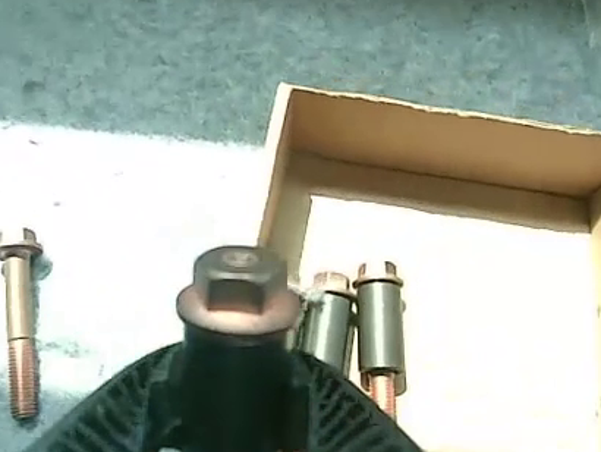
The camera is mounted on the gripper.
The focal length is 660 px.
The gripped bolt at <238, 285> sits 11 centimetres from the camera.
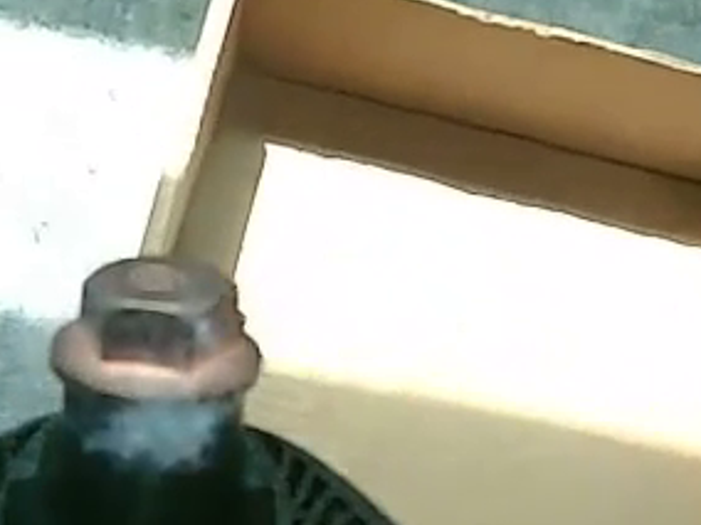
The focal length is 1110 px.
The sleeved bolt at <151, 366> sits 11 centimetres from the camera.
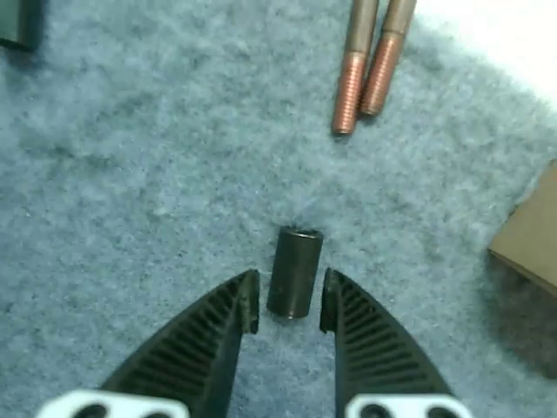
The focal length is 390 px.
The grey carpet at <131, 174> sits 16 centimetres from the camera.
